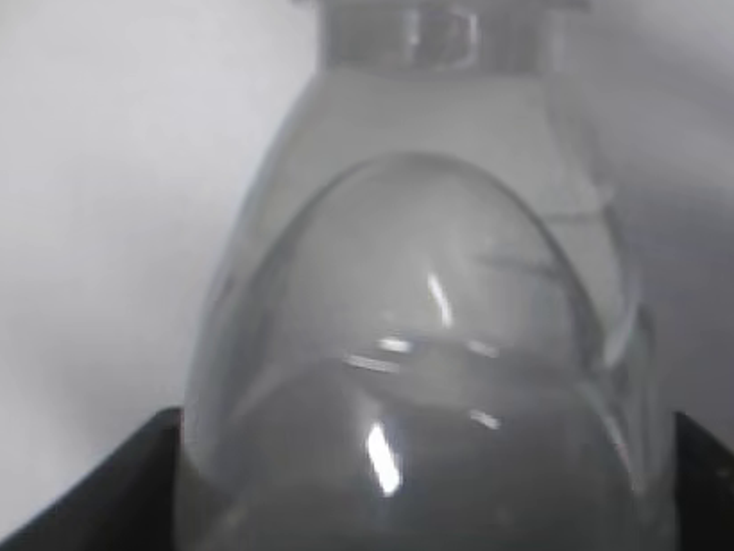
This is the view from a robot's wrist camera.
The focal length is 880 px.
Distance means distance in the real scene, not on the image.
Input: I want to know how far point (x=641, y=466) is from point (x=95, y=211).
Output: 8.6cm.
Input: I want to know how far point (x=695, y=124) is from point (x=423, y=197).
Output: 3.9cm.
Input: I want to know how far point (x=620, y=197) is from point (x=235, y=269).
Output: 5.7cm.
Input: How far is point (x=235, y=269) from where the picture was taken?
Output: 13.2cm.
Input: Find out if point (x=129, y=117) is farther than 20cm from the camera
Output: Nope.
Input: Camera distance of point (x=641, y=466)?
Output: 11.3cm.
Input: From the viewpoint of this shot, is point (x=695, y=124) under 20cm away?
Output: Yep.
